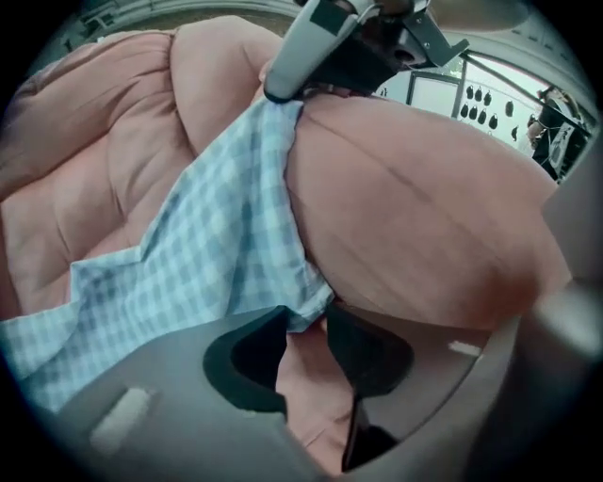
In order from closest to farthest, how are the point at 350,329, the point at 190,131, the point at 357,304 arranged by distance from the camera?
the point at 350,329, the point at 357,304, the point at 190,131

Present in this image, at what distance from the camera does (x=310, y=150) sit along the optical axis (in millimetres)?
81

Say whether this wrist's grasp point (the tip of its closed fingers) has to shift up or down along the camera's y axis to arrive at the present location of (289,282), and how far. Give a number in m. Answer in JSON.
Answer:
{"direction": "up", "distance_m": 0.022}

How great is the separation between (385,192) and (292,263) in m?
0.067

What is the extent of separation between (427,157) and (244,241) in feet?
0.400

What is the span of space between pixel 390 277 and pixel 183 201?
0.193 metres

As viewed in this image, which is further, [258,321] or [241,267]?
[241,267]

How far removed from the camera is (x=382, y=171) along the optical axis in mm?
64

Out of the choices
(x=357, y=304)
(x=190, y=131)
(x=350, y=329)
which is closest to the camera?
(x=350, y=329)

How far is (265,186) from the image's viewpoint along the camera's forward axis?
0.294 feet

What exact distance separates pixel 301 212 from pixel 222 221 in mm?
58

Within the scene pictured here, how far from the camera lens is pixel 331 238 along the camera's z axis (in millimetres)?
87

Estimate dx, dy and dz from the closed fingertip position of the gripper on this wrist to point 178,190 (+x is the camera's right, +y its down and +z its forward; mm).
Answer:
(-144, -102, 10)

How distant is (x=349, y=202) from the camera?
76 millimetres

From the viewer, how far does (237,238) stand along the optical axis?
0.097 metres

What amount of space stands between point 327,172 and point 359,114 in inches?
1.64

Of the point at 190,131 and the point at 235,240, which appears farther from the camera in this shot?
the point at 190,131

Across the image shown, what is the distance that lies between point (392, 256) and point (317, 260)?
0.047 meters

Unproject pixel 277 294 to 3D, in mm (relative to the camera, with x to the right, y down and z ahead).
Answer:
(-20, 42, 97)

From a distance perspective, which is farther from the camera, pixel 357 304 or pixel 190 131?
pixel 190 131

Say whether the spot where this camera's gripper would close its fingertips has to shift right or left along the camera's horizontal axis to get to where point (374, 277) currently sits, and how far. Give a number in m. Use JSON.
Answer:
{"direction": "right", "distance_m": 0.034}

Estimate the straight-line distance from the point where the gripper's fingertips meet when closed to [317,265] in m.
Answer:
0.035

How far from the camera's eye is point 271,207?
0.090 metres

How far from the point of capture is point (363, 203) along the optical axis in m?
0.072

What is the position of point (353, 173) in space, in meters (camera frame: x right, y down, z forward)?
(0.027, -0.034, 0.071)

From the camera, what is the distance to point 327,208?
0.274 feet

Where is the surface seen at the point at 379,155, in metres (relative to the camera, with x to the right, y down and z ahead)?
(0.038, -0.041, 0.063)
